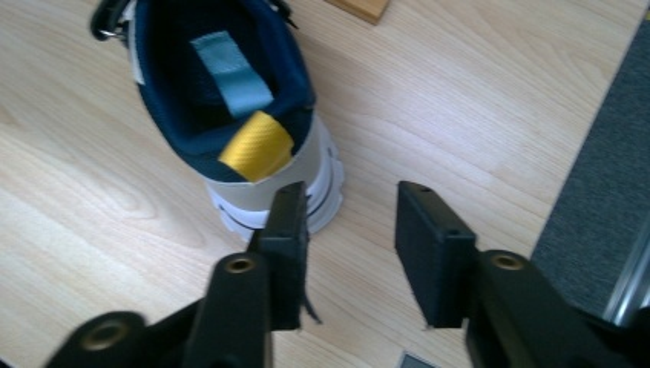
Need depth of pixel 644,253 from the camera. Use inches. Around 32.2 inches.
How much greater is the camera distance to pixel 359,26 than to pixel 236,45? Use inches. Around 2.4 inches.
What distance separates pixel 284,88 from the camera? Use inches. Around 5.3 inches.
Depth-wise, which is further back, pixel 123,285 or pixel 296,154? Pixel 123,285.
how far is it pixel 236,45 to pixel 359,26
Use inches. Around 4.0 inches.
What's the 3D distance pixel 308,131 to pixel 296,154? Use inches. Around 0.5 inches.
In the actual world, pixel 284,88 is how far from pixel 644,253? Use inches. Around 42.4 inches.
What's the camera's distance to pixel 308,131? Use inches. Around 5.7 inches.
